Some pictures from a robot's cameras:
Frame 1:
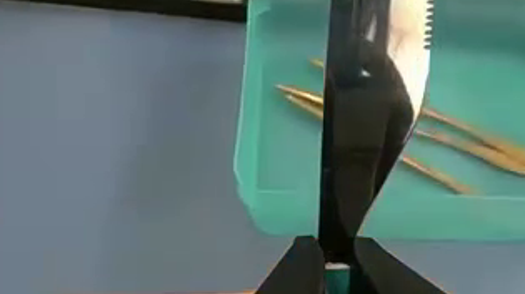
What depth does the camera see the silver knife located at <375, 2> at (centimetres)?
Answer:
Roughly 9.5 cm.
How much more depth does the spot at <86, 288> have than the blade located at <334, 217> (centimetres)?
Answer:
That's about 24.9 cm.
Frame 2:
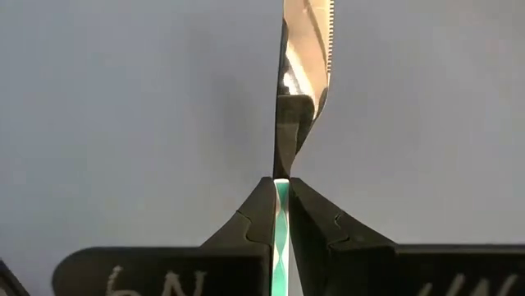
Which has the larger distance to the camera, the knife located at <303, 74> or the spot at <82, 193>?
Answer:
The spot at <82, 193>, I'd say.
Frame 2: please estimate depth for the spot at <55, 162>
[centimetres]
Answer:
I'd estimate 17.1 cm.
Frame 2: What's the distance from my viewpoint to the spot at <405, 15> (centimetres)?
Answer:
Roughly 11.9 cm from the viewpoint.
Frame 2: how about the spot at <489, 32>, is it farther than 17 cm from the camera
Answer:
nope
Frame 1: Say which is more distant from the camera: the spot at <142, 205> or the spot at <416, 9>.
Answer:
The spot at <142, 205> is further away.
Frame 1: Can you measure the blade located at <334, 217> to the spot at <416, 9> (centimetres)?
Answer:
approx 4.1 cm
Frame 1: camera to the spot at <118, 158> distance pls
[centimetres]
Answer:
Somewhere near 41.5 cm.
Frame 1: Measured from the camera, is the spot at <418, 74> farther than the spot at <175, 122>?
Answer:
nope
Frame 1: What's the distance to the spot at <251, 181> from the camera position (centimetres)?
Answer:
36.9 cm or so.
